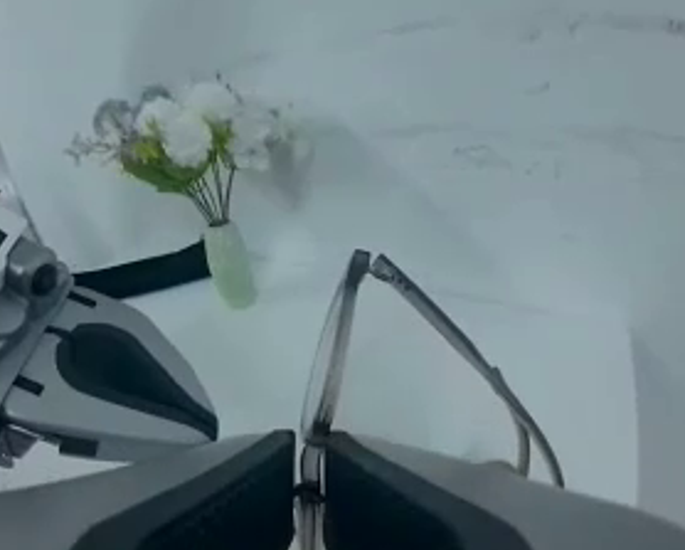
Input: How far from the camera would you say the surface at column 540, row 230 is? [cm] Digits only.
Output: 37.1
Input: What distance is the surface at column 264, row 131 from the camera at? [cm] Digits only.
Output: 34.8
Input: What distance separates the surface at column 72, row 358 from the camera? [cm] Digits only.
Output: 16.0
Input: Estimate the distance between the camera and the surface at column 457, row 65. [cm] Digits only.
Output: 32.2
Input: Check which of the surface at column 479, row 154 and the surface at column 218, row 371 is farther from the camera.
Output: surface at column 218, row 371
